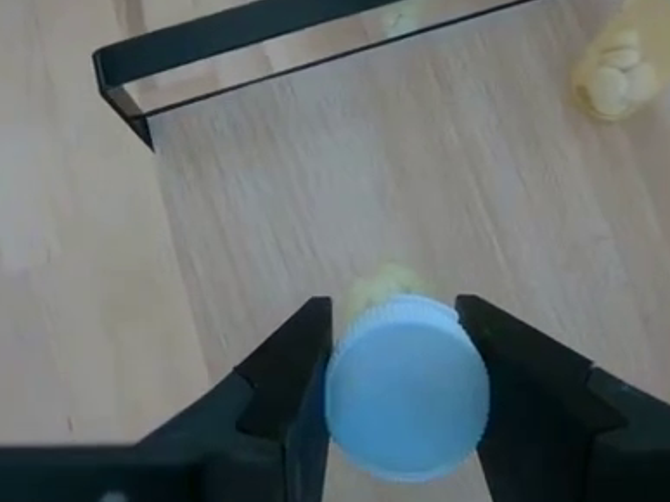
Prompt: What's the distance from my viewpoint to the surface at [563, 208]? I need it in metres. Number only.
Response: 0.155

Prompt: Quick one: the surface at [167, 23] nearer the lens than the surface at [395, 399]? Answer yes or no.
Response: no

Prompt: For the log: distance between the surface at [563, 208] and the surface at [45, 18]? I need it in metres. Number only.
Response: 0.333

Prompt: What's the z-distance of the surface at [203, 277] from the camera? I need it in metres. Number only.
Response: 0.154

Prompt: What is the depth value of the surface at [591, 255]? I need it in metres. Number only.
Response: 0.152

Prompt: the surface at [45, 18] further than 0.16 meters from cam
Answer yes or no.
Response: yes

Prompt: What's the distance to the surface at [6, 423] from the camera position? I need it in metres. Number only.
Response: 0.294

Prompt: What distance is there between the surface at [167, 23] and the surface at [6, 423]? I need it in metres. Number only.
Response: 0.244

